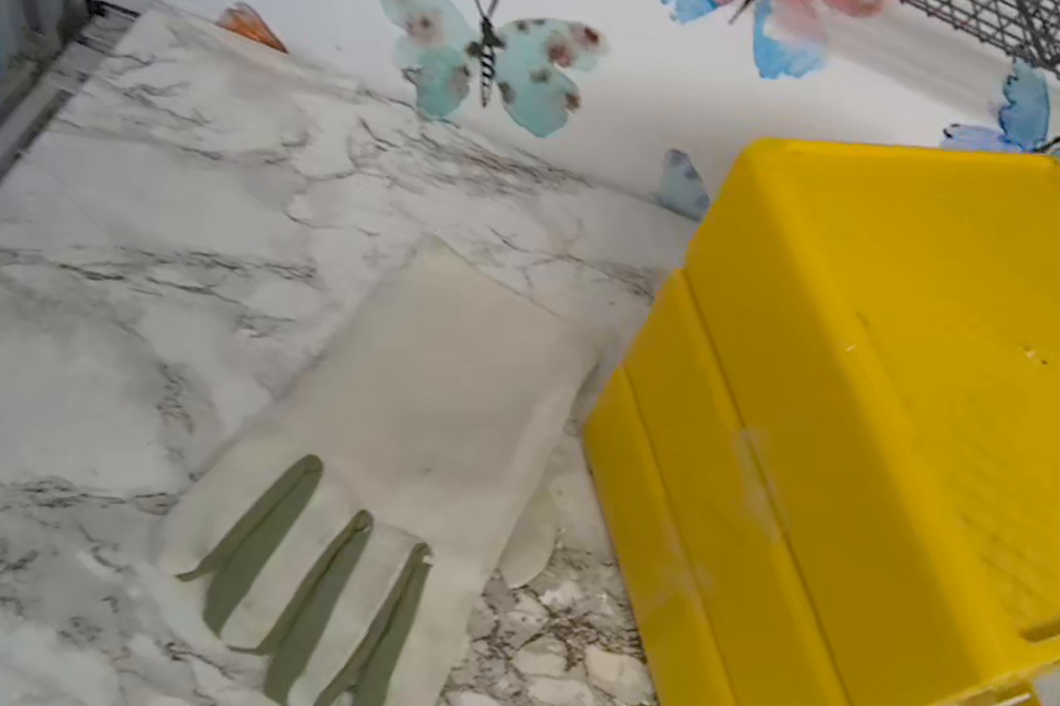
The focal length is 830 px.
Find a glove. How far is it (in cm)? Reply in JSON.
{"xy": [335, 540], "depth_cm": 40.5}
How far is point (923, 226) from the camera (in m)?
0.34
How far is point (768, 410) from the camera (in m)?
0.32
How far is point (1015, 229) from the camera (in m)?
0.36
